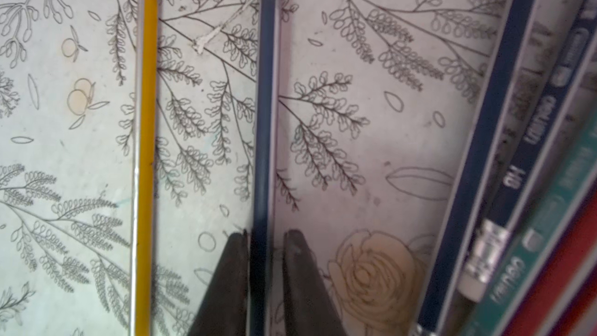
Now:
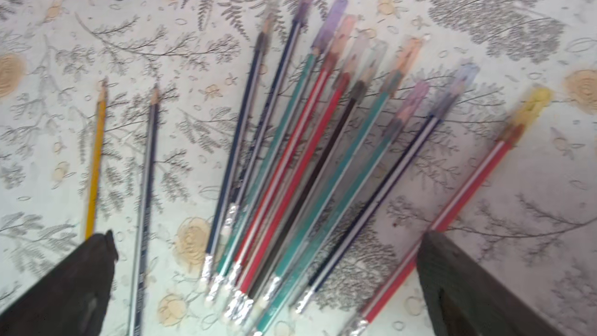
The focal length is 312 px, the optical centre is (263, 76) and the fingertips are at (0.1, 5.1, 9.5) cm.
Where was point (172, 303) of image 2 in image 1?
out of view
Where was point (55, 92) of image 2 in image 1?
out of view
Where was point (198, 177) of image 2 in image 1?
[383, 142]
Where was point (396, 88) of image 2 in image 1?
out of view
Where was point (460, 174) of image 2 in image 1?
out of view
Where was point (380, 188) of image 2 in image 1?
out of view
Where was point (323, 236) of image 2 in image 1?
out of view
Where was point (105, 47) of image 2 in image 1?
out of view
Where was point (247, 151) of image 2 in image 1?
[525, 95]
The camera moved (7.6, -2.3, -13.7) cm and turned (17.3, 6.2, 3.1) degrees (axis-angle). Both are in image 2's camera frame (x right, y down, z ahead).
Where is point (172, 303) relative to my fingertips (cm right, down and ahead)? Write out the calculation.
In image 1: out of view, so can't triangulate
Depth by eye: about 20.3 cm
Right of the camera: about -5.9 cm
Down from the camera: about 13.8 cm
From the fingertips = (right, down, depth) - fingertips = (-5.9, 13.8, 20.3) - (0.1, 5.1, 9.5) = (-6.0, 8.7, 10.8) cm
If I closed now, would that point be between the fingertips? no
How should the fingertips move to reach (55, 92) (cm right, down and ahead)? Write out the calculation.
In image 1: out of view, so can't triangulate
Depth by eye: about 26.5 cm
Right of the camera = (x - centre x) * depth / focal length = (55 - 263) * 26.5 / 312 = -17.7 cm
Down from the camera = (y - centre y) * depth / focal length = (92 - 76) * 26.5 / 312 = 1.4 cm
From the fingertips = (right, down, depth) - fingertips = (-17.7, 1.4, 26.5) - (0.1, 5.1, 9.5) = (-17.8, -3.7, 17.0) cm
If I closed now, would that point be between the fingertips? no
